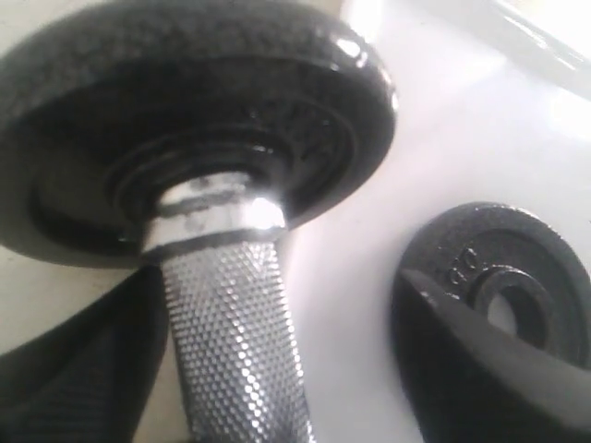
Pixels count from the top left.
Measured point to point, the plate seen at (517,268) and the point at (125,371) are 139mm apart.
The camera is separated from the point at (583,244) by 198mm.
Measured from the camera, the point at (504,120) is 201mm away.
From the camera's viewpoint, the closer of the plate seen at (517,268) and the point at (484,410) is the point at (484,410).
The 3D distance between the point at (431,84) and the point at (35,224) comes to 160mm.
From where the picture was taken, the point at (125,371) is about 81mm away.
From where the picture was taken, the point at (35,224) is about 87mm away.
